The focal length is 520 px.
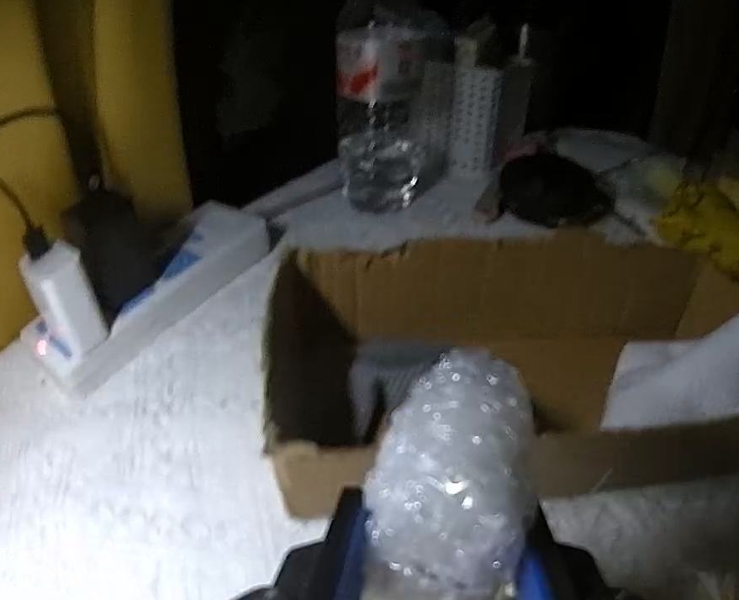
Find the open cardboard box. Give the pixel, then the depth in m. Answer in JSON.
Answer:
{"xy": [649, 461], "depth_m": 0.198}

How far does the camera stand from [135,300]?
1.008ft

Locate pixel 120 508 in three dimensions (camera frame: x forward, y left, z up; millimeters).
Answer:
(219, 127, -97)

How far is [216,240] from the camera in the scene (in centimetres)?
36.1

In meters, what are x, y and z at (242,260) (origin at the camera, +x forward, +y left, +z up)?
(0.368, 0.093, 0.030)

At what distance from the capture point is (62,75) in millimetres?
245

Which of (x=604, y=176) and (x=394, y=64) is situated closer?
(x=394, y=64)

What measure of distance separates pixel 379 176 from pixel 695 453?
31.5 cm

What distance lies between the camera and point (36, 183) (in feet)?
0.847

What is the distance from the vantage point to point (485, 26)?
1.390 feet

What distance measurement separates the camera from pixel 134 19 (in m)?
0.250

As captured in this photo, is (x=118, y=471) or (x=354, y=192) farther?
(x=354, y=192)

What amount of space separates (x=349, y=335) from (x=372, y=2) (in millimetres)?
244

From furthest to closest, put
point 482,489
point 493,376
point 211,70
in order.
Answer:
point 211,70
point 493,376
point 482,489

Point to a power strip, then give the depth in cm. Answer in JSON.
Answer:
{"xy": [161, 306], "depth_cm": 31.5}

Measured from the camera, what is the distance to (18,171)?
9.57 inches

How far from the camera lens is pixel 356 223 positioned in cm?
42.6

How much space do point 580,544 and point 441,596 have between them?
0.150m

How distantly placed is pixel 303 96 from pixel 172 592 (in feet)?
1.744
